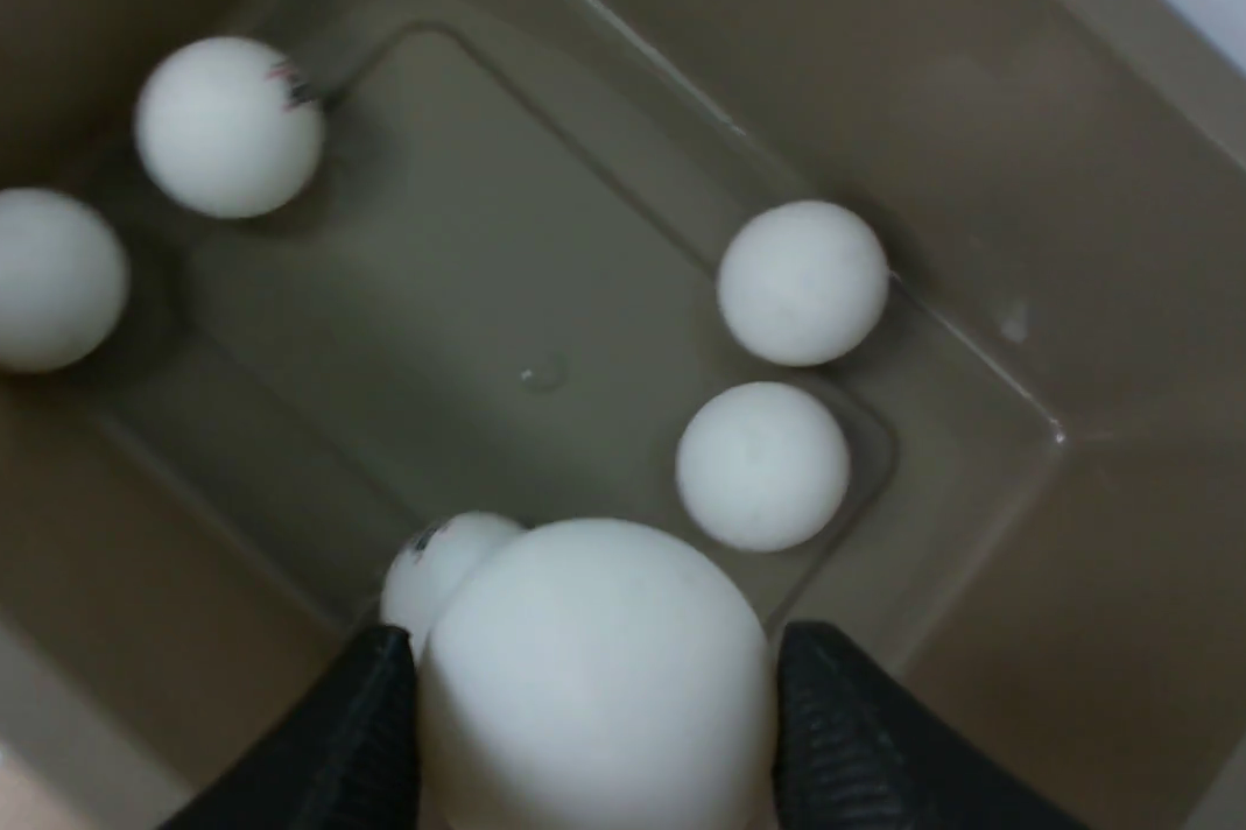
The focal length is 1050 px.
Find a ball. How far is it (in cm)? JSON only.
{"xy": [801, 278], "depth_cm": 23.9}
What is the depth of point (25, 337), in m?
0.220
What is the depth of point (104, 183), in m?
0.254
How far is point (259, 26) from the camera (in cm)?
26.2
